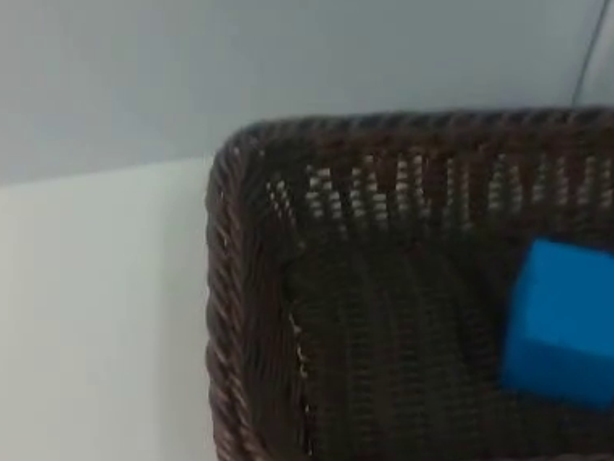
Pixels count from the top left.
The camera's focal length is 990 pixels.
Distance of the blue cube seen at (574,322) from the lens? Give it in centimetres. approximately 40.6 centimetres
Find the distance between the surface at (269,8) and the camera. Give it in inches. approximately 18.8 inches
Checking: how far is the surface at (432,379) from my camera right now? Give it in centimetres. approximately 45.2 centimetres
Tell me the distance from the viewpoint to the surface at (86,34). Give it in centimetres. approximately 46.6 centimetres
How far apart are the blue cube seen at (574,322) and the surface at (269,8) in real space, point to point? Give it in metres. approximately 0.205 metres
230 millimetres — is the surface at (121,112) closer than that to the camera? no
